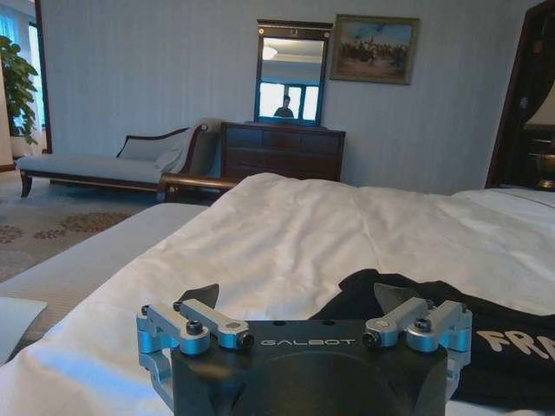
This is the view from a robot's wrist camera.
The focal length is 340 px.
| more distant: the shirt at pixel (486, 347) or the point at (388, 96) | the point at (388, 96) |
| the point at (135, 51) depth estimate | 361 cm |
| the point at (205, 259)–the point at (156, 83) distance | 358 cm |
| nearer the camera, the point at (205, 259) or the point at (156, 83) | the point at (205, 259) |
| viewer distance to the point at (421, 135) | 356 cm |
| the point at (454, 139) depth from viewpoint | 353 cm |
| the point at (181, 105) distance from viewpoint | 371 cm |
